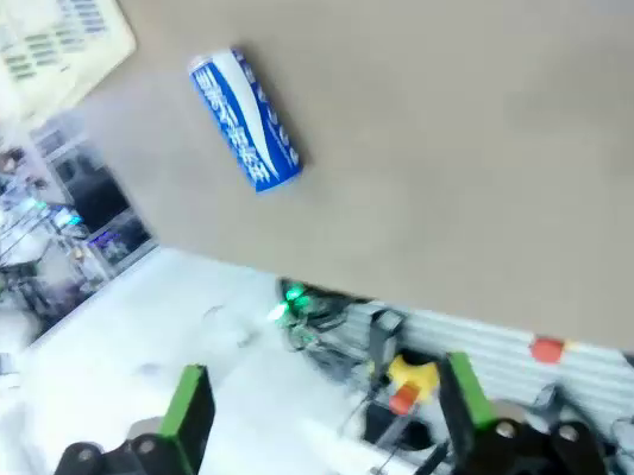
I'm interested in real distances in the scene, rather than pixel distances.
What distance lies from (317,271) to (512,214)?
11.03 inches

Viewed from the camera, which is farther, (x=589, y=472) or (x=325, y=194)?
(x=325, y=194)

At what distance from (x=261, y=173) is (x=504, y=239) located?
0.711ft

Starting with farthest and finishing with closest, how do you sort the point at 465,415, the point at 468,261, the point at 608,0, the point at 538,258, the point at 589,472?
the point at 468,261
the point at 538,258
the point at 608,0
the point at 465,415
the point at 589,472

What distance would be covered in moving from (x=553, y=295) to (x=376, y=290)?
7.98 inches

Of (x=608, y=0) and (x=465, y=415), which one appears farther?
(x=608, y=0)

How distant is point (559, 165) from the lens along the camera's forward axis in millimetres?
244

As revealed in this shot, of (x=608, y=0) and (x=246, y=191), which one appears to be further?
(x=246, y=191)

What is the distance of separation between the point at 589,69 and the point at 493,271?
187mm

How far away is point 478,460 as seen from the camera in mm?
85

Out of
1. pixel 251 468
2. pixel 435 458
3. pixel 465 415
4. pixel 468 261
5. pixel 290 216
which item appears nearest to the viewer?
pixel 465 415

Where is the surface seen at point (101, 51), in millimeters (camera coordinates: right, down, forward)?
(-257, -225, 438)

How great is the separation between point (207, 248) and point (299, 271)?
9.18 inches

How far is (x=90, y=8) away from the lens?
1.372 feet

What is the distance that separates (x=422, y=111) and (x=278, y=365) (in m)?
1.772

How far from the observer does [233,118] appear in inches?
14.18

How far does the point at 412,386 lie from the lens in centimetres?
68.4

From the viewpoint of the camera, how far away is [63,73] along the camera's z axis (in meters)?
0.410

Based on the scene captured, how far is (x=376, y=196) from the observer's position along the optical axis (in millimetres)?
375

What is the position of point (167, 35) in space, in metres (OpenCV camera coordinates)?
(-0.164, -0.226, 0.419)

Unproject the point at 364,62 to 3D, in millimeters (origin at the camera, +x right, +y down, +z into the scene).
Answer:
(36, -128, 295)

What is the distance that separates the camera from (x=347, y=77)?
1.029ft

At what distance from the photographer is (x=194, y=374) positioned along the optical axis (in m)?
0.132
